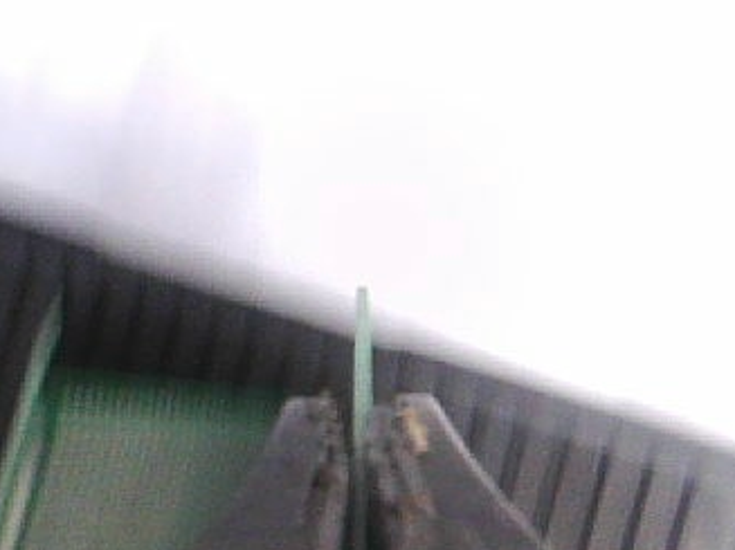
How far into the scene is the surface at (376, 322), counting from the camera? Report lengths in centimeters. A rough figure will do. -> That's 29 centimeters.
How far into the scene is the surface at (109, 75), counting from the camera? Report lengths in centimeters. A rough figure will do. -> About 31 centimeters.
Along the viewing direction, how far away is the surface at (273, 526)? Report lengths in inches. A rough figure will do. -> The surface at (273, 526) sits about 4 inches away.
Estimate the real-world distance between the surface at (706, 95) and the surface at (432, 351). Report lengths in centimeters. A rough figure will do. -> I'd say 10 centimeters.
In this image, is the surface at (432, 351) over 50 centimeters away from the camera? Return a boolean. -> False
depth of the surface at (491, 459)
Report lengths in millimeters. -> About 255 millimeters.
